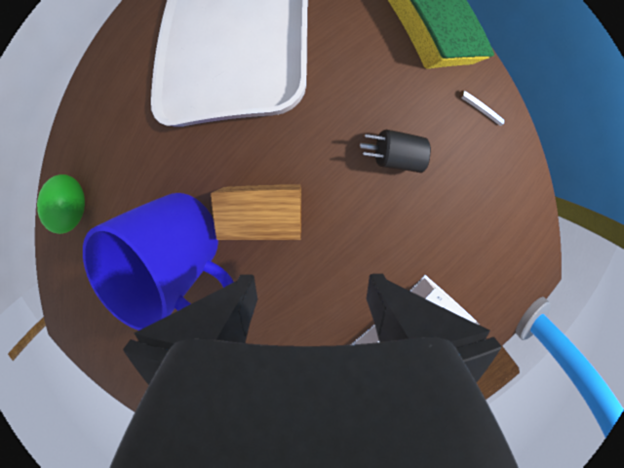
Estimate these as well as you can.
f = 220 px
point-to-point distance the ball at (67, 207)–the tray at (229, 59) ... 21.6 cm
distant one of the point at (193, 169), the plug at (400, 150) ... the point at (193, 169)
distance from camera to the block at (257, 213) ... 15.2 cm
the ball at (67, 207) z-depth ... 12.7 cm
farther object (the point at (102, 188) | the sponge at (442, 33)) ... the point at (102, 188)
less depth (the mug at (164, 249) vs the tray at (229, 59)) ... the mug
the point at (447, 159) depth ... 16.5 cm
